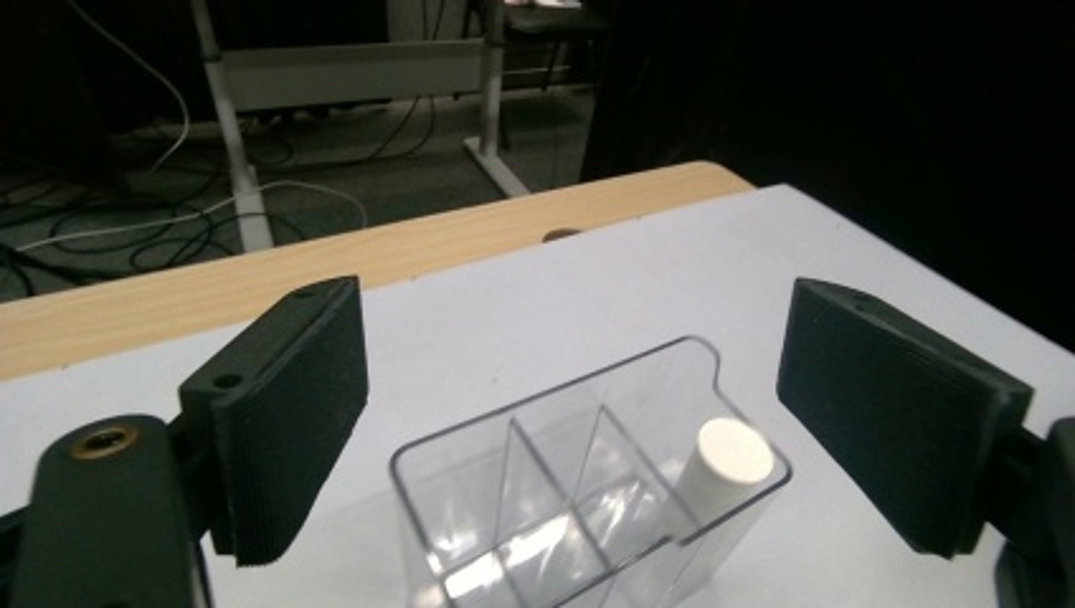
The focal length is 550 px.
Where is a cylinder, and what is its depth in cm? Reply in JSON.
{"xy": [733, 459], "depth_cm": 19.2}
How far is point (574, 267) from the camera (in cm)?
41.0
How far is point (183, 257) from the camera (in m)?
1.34
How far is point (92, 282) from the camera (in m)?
1.24
